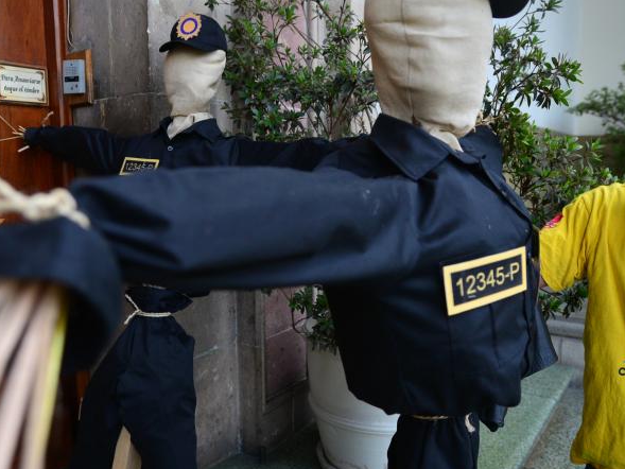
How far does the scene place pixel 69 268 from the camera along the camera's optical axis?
488 millimetres

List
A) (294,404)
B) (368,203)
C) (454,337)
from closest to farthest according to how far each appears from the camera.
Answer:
1. (368,203)
2. (454,337)
3. (294,404)

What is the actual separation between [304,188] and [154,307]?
1.51 metres

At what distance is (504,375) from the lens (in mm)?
1131

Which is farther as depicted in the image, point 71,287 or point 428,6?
point 428,6

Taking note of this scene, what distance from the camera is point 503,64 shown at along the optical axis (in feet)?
7.52

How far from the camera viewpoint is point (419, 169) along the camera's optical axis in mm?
1009

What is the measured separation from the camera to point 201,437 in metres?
2.75

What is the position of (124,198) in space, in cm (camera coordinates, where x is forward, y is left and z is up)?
(58, 19, 4)

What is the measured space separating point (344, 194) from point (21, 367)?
42 cm

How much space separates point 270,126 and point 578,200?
1.37 meters

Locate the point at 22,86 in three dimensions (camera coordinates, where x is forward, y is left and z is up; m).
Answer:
(2.40, 1.24, 0.63)

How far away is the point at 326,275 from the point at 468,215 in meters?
0.41

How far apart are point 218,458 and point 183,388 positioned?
1.02 metres

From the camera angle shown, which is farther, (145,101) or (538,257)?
(145,101)

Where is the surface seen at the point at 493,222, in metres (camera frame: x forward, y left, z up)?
(1.09, -0.35, 0.02)

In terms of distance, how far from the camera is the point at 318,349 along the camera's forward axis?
2.72m

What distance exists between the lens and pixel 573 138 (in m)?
2.25

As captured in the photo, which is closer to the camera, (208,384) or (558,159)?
(558,159)

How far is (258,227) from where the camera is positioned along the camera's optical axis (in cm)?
63

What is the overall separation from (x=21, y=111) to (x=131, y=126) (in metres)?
0.46

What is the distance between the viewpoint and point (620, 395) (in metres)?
1.38

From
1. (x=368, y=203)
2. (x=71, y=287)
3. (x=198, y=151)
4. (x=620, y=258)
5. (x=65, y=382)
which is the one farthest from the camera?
(x=65, y=382)
